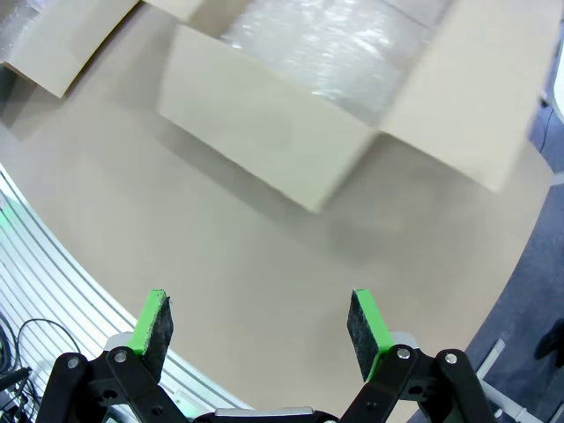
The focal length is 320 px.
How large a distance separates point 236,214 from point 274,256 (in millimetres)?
71

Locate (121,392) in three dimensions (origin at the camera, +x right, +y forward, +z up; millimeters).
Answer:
(-52, 83, -56)

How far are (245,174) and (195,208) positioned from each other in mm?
79

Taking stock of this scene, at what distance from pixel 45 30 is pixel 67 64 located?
0.226 ft

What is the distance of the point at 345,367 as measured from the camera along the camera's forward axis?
1.298 ft

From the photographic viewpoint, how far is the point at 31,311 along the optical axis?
385 millimetres

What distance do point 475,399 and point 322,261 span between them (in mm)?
333

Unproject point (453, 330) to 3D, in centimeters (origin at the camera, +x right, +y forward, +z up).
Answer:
(25.0, 40.0, -16.4)

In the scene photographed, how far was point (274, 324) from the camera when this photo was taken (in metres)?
0.397

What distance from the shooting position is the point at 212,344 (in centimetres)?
39.4

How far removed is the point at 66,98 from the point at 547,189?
828mm

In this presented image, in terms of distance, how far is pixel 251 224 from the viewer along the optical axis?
1.320 ft

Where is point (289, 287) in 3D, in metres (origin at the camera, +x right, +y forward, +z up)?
(0.009, 0.399, -0.089)

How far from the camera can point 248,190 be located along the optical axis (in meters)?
0.404

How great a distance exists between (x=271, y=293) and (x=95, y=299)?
254 mm

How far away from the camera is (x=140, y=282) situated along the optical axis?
0.396m

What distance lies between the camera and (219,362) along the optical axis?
1.288ft

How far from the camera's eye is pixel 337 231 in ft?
1.326
